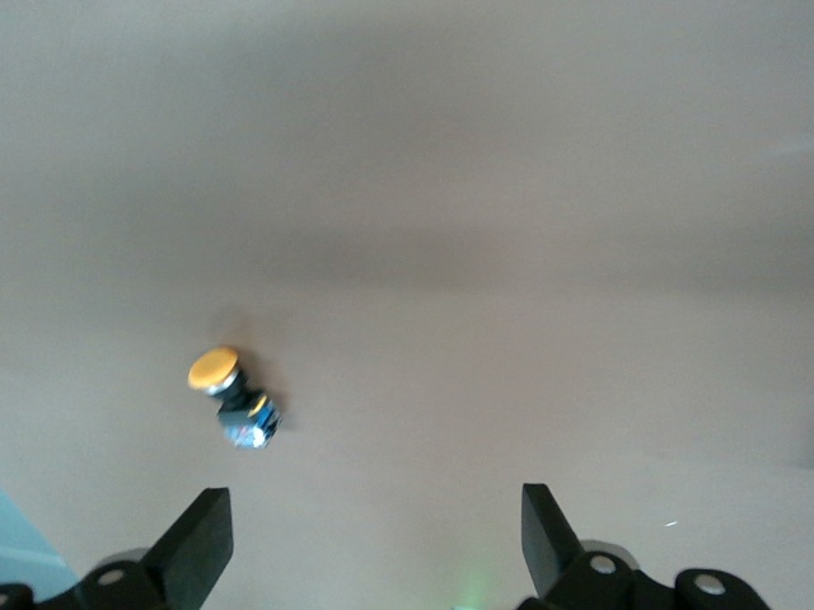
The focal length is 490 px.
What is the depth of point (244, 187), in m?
0.308
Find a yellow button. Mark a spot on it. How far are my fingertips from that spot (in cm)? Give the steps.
Where the fingertips would meet: at (380, 496), depth: about 16.4 cm
Yellow button: at (216, 365), depth: about 37.9 cm
Ahead = object depth - fingertip depth = 37.9 - 16.4 = 21.5 cm
Right of the fingertips: about -13.9 cm
Down from the fingertips: about -2.0 cm
Distance = sqrt(ahead^2 + right^2 + down^2) = sqrt(21.5^2 + (-13.9)^2 + (-2.0)^2) = 25.7 cm
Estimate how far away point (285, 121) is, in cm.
27.9
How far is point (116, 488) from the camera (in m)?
0.556
